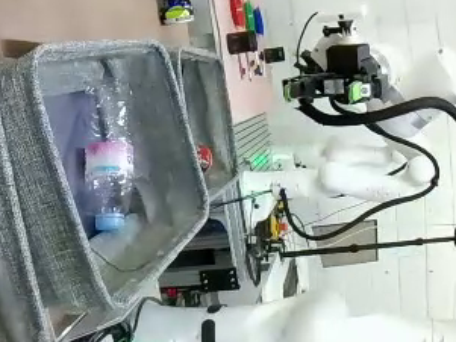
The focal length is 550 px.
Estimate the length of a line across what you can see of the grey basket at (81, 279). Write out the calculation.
Actual span ≈ 22.7 cm
Edge pixels: (77, 43), (137, 297)
Apparent span = √((137 - 77)² + (297 - 43)²) = 261 px
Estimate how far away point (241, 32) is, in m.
1.918
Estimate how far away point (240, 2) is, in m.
2.040
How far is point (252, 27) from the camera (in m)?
2.226
